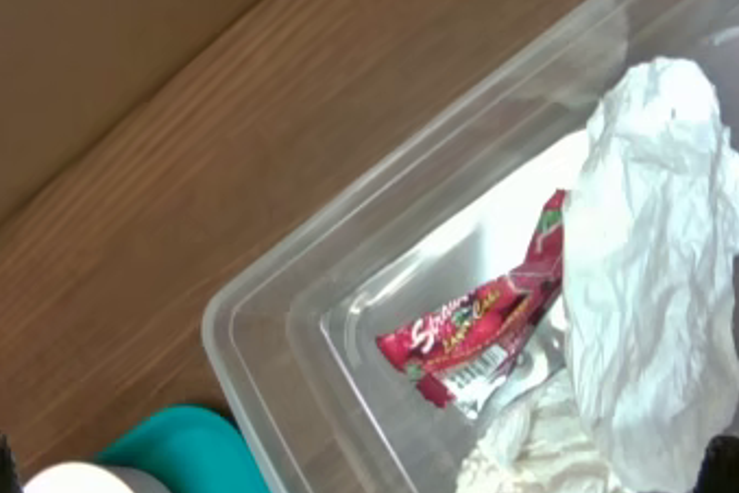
**When the red shiny snack wrapper at x=454, y=347 is moved to the teal tray at x=188, y=448, does it go right or left in the photo?**
left

**Relative to the photo, should the teal tray at x=188, y=448 be pushed down or up so it arrives at the red shiny snack wrapper at x=454, y=347?**
up

**moving the gripper 10 centimeters forward: do the fingertips end up past the teal tray at x=188, y=448? (yes/no)**
No.

